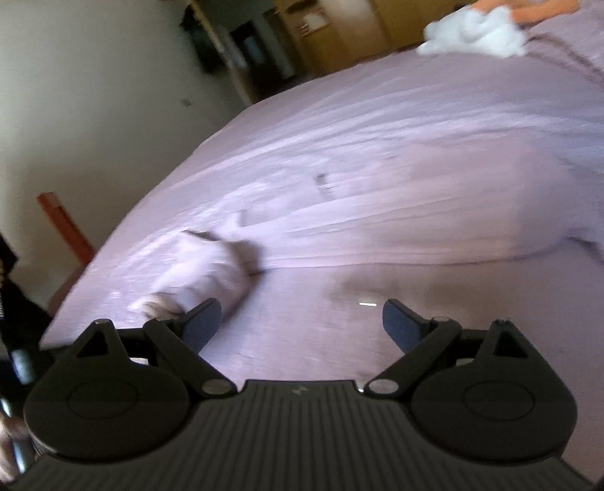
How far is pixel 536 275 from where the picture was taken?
0.499 ft

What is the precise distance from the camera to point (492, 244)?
0.194 meters

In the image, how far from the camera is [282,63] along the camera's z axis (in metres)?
3.037

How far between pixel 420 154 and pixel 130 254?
1.939 feet

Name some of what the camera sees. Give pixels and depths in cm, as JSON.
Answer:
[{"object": "garment", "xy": [434, 212], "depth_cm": 25.3}]

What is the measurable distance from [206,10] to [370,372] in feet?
11.267

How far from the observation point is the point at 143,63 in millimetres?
1875

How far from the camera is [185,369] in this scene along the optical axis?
61 millimetres

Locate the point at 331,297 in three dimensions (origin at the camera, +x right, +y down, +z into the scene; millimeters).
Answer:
(26, 52, 237)

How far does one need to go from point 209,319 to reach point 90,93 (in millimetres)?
2297

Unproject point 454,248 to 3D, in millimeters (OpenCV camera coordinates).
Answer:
(128, 10, 212)

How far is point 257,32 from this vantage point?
9.510ft

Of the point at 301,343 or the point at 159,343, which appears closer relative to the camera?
the point at 159,343

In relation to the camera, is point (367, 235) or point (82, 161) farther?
point (82, 161)

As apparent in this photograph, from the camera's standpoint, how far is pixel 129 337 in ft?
0.248

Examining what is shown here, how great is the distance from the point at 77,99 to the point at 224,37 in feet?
5.954

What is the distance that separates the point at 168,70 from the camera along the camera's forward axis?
6.954ft

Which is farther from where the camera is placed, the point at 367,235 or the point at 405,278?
the point at 367,235
